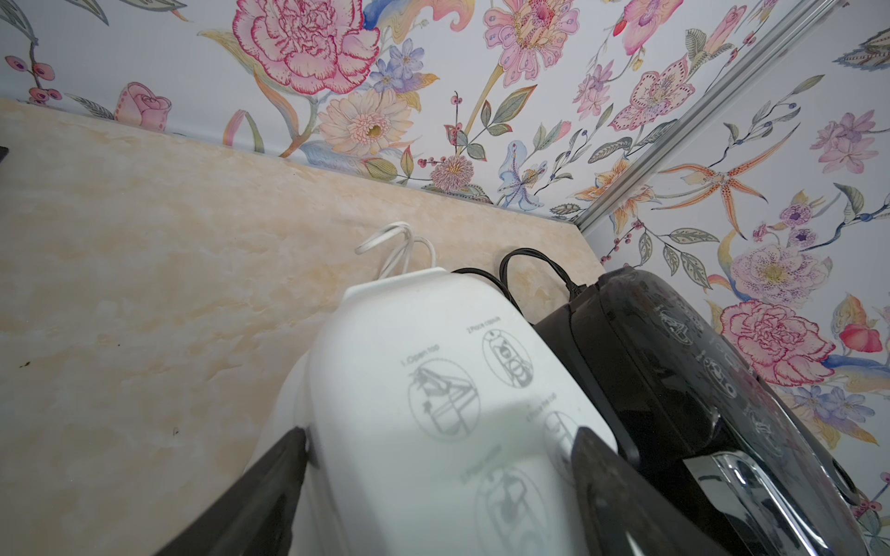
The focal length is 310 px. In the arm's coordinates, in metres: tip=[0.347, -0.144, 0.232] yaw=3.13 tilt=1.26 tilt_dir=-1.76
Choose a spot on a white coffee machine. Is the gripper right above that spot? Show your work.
White coffee machine: pixel (434, 385)
Going straight down, the gripper lands at: (441, 447)
Gap right in the image ≈ -0.010 m
Gap up in the image ≈ 0.011 m
Image right, in the arm's axes = (cos(yaw), sin(yaw)) = (cos(3.13), sin(3.13)) = (-1.000, 0.012)
Image up, in the arm's axes = (-sin(yaw), cos(yaw)) = (-0.012, -1.000)
Move = gap right * image right + gap up * image up = -0.010 * (-1.000, 0.012) + 0.011 * (-0.012, -1.000) = (0.010, -0.011) m
New position = tip + move = (0.347, -0.144) + (0.010, -0.011) = (0.357, -0.155) m
Length of the move = sqrt(0.010^2 + (-0.011)^2) = 0.015 m
Lined up (within 0.02 m)? 0.015 < 0.02, so yes
